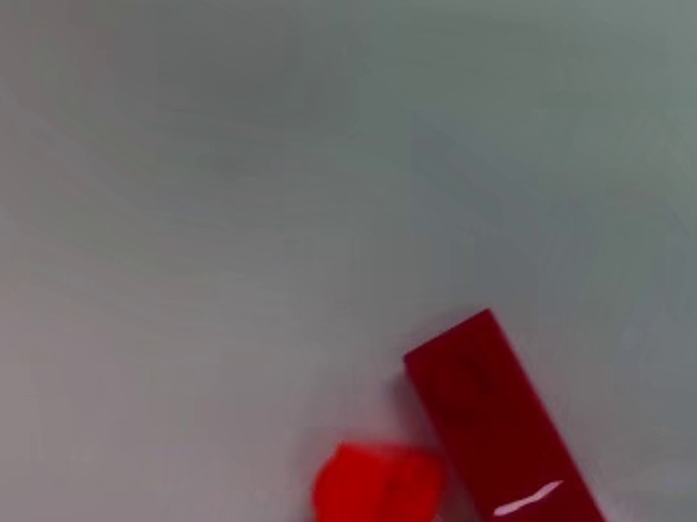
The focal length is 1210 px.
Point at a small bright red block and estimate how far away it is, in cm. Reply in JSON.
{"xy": [376, 501], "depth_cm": 17.2}
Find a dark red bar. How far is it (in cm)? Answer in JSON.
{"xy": [503, 437], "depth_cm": 17.7}
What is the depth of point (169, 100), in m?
0.19
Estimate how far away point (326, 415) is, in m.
0.18
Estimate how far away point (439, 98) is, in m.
0.19
